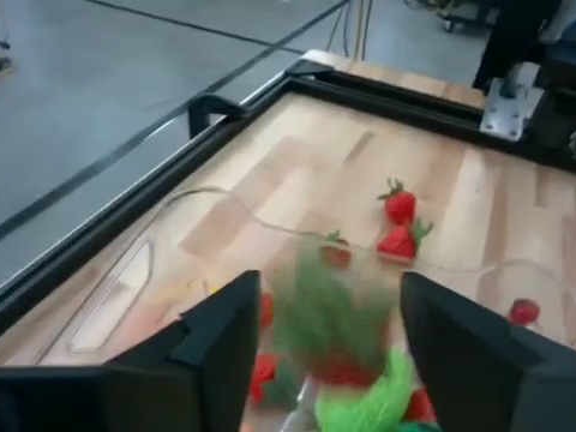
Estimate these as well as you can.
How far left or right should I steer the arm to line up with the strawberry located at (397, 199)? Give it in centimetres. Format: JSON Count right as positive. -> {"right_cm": 9.1}
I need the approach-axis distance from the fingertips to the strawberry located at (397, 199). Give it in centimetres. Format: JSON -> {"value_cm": 27.7}
